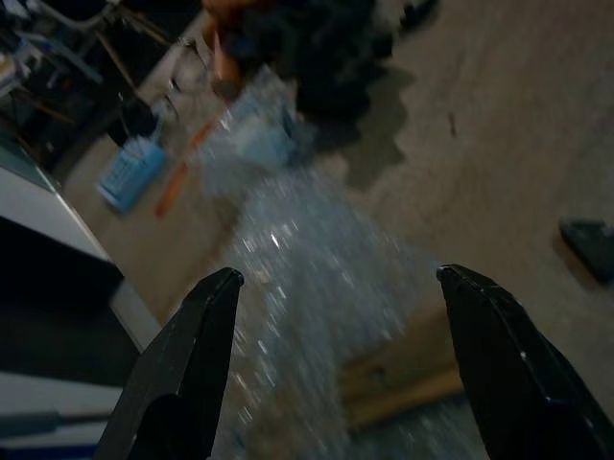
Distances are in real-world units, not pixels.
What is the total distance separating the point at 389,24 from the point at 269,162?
15.7 cm

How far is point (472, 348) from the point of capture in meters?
0.090

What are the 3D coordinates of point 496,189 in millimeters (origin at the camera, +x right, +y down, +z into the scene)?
(104, -23, 220)

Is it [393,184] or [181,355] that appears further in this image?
[393,184]

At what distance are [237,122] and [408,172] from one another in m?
0.128

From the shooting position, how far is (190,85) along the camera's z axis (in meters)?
0.445

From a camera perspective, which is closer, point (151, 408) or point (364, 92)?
point (151, 408)

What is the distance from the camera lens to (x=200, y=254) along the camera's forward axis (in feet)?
1.012

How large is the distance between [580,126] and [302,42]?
18.5cm

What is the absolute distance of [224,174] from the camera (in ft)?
0.977

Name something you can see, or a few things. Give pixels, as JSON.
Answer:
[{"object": "bubble wrap", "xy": [308, 258]}]

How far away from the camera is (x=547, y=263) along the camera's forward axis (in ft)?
0.628

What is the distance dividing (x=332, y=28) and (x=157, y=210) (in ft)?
0.738

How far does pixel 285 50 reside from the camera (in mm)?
289

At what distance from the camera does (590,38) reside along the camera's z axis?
0.236 meters

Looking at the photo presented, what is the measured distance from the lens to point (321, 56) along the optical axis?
0.278m

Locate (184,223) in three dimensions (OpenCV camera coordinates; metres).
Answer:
(-0.111, -0.005, 0.338)

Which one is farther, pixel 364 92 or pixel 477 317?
pixel 364 92
